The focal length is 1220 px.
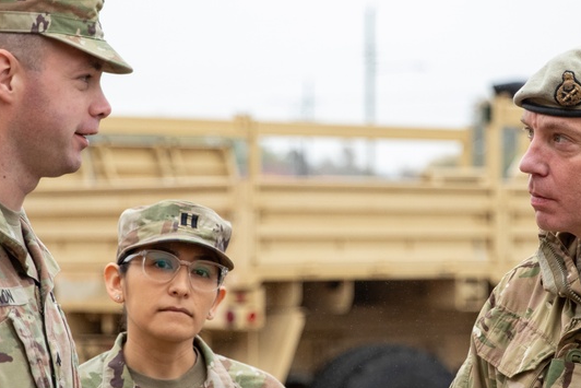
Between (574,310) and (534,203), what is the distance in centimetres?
23

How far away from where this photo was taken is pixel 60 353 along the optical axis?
7.08 ft

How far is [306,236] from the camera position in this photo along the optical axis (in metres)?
6.03

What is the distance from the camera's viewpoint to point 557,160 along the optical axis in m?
2.37

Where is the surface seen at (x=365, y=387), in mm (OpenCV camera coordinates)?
(387, 1000, 6277)

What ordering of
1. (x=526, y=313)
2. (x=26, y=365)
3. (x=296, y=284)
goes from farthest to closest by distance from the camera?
(x=296, y=284) > (x=526, y=313) > (x=26, y=365)

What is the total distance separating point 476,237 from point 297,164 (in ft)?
17.7

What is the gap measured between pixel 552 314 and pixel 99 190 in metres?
4.21

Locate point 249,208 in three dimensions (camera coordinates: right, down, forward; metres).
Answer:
(-0.19, 0.07, 5.82)

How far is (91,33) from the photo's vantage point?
2.16m

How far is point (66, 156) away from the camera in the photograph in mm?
2139

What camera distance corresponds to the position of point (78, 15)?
7.01 ft

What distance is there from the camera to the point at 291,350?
19.5 ft

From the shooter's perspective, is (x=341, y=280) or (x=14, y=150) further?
(x=341, y=280)

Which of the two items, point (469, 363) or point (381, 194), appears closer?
point (469, 363)

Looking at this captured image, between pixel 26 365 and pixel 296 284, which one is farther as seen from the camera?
pixel 296 284

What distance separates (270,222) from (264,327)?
0.53 meters

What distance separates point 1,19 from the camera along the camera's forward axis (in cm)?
207

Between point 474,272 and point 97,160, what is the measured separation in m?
2.22

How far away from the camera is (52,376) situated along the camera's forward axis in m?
2.08

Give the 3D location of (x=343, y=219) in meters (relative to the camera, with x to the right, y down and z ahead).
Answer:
(0.27, 0.13, 6.19)

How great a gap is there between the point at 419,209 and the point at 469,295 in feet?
1.73

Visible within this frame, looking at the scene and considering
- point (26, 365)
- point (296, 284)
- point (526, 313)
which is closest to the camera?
point (26, 365)
